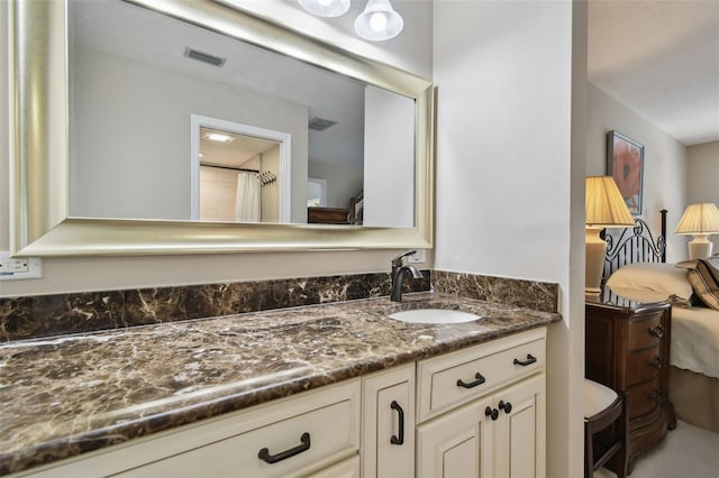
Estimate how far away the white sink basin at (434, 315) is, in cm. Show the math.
Opposite edges: (388, 316), (481, 316)
Real size ≈ 39.1 cm
Size in the image = 481 - 388 = 93 px
Focal length ≈ 340 px
Distance from the camera = focal length × real size / size in the image = 340 × 39.1 / 93 = 142.9 cm
